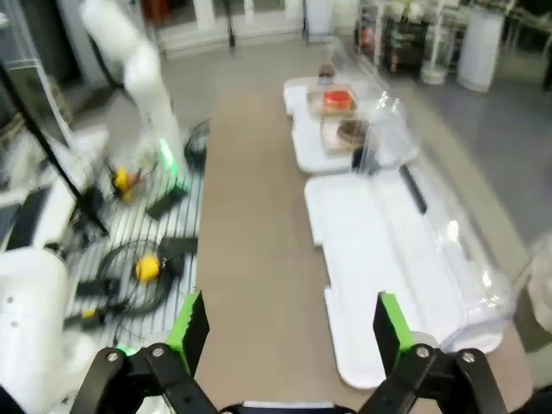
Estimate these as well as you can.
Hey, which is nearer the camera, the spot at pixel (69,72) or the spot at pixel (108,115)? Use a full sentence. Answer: In the depth comparison of the spot at pixel (69,72) and the spot at pixel (108,115), the closer one is the spot at pixel (108,115).
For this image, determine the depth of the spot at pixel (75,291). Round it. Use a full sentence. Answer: The z-distance from the camera to the spot at pixel (75,291) is 75 centimetres.
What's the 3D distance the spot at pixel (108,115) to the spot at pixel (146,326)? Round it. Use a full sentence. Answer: Between the spot at pixel (108,115) and the spot at pixel (146,326), the distance is 307 centimetres.
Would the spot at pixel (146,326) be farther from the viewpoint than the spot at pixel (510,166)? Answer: nope
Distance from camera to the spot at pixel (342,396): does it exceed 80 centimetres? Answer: nope
